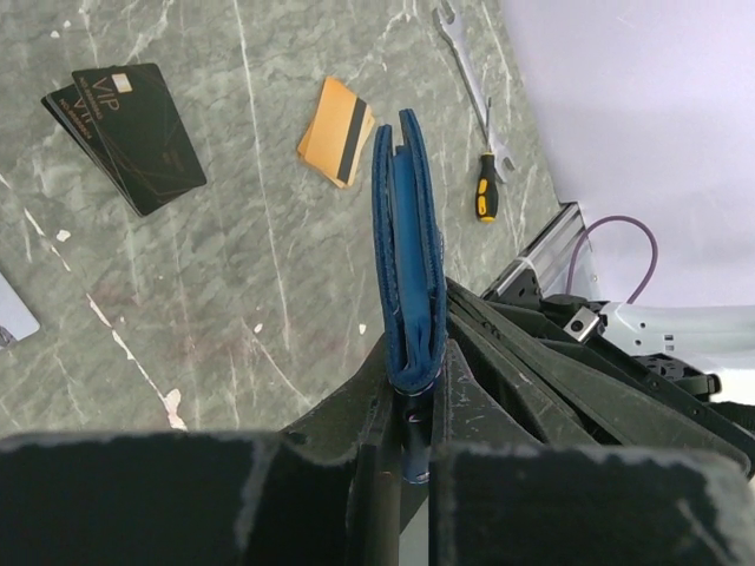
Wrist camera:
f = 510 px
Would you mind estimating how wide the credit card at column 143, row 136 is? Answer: 5.3 cm.
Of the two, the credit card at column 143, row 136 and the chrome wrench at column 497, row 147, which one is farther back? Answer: The chrome wrench.
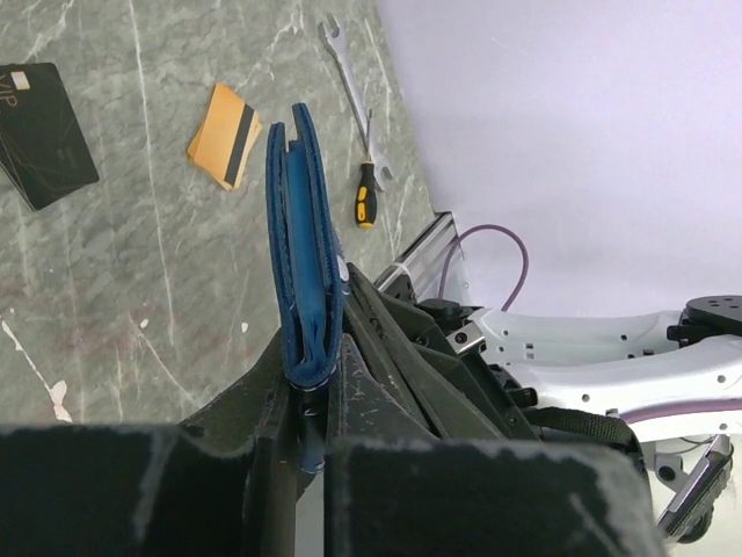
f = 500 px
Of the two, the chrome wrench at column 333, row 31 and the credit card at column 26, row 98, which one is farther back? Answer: The chrome wrench.
